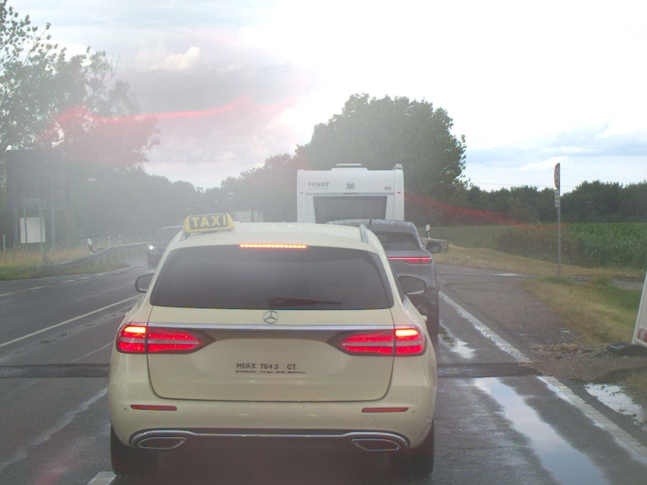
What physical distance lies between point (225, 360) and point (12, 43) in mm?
60130

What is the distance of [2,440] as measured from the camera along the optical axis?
10.4 m

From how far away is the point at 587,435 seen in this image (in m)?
10.4

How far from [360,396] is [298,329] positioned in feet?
1.51

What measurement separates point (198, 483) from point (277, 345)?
1007 mm

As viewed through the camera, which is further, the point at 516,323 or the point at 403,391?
the point at 516,323

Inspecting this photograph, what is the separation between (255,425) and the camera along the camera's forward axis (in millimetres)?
7482

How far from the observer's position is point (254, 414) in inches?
297

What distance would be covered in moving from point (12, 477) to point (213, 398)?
1870mm

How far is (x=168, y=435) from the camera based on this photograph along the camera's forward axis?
7537mm

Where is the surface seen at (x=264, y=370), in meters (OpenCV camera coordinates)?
(-0.30, 0.64, 7.60)

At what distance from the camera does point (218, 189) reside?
26.0 ft

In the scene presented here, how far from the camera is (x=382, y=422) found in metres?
7.56

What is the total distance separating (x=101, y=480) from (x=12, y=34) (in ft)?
191

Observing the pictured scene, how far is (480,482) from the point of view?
872 centimetres

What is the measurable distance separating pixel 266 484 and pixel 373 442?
22.9 inches

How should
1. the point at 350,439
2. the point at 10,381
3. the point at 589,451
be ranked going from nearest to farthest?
the point at 350,439
the point at 589,451
the point at 10,381

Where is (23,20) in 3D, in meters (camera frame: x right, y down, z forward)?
(-12.66, -9.30, 63.74)

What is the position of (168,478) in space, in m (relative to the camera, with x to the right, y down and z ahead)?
(-0.78, 1.17, 7.54)

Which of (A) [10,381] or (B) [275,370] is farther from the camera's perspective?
(A) [10,381]

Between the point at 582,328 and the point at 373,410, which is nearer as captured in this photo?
the point at 373,410

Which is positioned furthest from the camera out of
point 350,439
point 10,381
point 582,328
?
point 582,328

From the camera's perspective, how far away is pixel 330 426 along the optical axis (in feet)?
24.7
